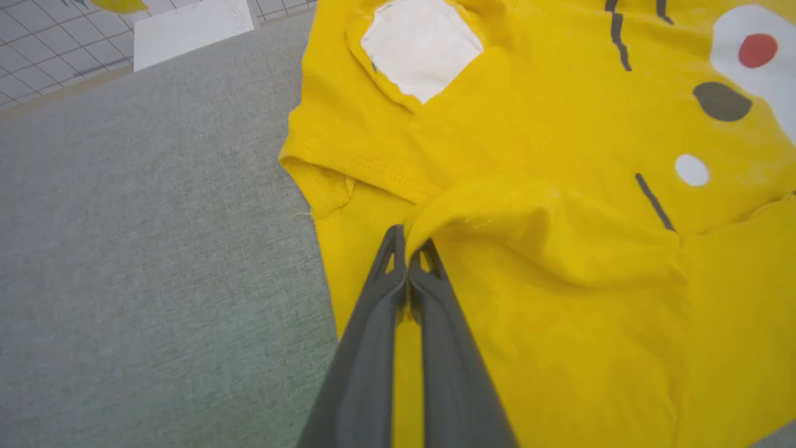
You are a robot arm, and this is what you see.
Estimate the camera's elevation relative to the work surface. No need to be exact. 13 cm.
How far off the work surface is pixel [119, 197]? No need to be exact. 0 cm.
